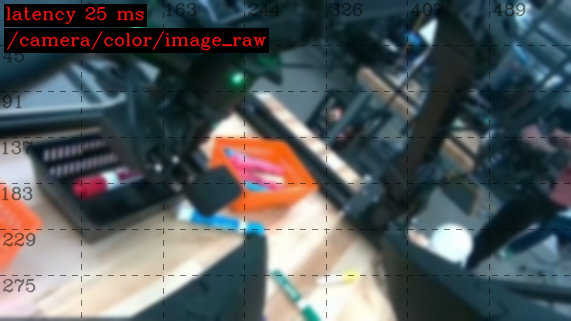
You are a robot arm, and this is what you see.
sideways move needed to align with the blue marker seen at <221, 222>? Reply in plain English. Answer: Measured sideways from the fingers, the position of the blue marker seen at <221, 222> is 4.3 inches to the left.
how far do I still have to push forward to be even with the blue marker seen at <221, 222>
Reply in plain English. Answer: The axial distance from the jaws to the blue marker seen at <221, 222> is 12.0 inches.
